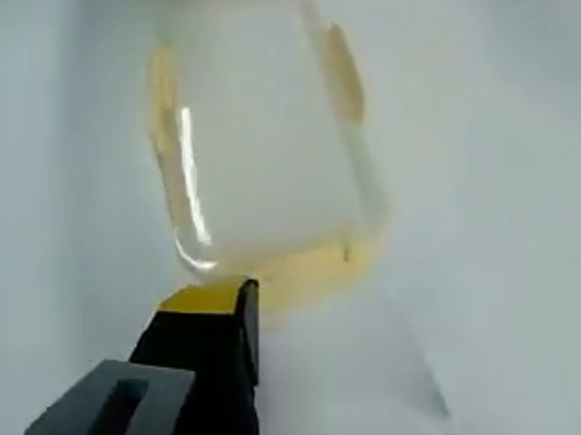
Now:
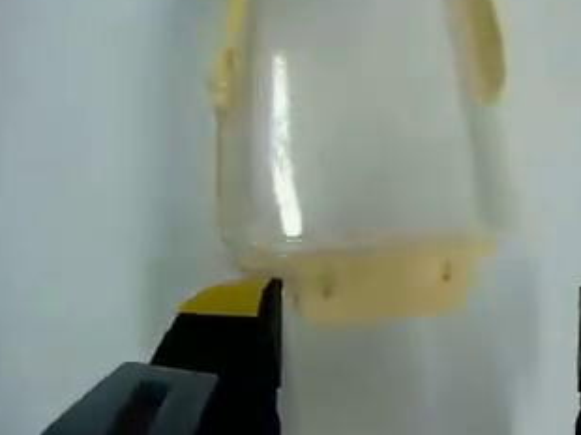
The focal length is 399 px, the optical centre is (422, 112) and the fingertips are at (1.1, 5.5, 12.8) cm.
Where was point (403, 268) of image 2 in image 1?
[312, 255]
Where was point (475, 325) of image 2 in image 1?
[377, 292]
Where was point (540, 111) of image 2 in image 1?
[401, 127]
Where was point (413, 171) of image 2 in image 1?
[302, 184]
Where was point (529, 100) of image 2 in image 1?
[390, 120]
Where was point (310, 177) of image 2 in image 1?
[218, 198]
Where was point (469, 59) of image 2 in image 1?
[339, 91]
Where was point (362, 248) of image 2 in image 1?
[271, 246]
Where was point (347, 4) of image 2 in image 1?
[239, 62]
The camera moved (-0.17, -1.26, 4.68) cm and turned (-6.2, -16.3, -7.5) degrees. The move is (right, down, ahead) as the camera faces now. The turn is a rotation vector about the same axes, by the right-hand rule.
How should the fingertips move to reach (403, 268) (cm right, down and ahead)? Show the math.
In image 1: (312, 255)
Lens distortion: significant, but it mostly cancels in the depth
With the camera's turn undone = (312, 255) rotated by (6.2, 16.3, 7.5) degrees = (416, 196)
Parallax in y = 196 - 268 = -72 px
Pixels from centre = 196 - 112 = 84 px
Depth = (focal length * move down - pixels from centre * move ahead) / parallax = (399 * (-1.26) - 84 * 4.68) / (-72) = (-502.74 - 393.12) / (-72) = -895.86 / (-72) = 12.4 cm
Right of the camera ≈ -0.6 cm
Down from the camera ≈ 5.1 cm
Offset = (right, down, depth) - fingertips = (-0.6, 5.1, 12.4) - (1.1, 5.5, 12.8) = (-1.7, -0.4, -0.4) cm
Between the fingers? yes
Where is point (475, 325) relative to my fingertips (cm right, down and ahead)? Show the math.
In image 1: (377, 292)
Lens distortion: too large to triangulate
Estimated depth ≈ 13.5 cm
Right of the camera ≈ 2.0 cm
Down from the camera ≈ 8.1 cm
Offset = (right, down, depth) - fingertips = (2.0, 8.1, 13.5) - (1.1, 5.5, 12.8) = (0.9, 2.6, 0.7) cm
Between the fingers? no
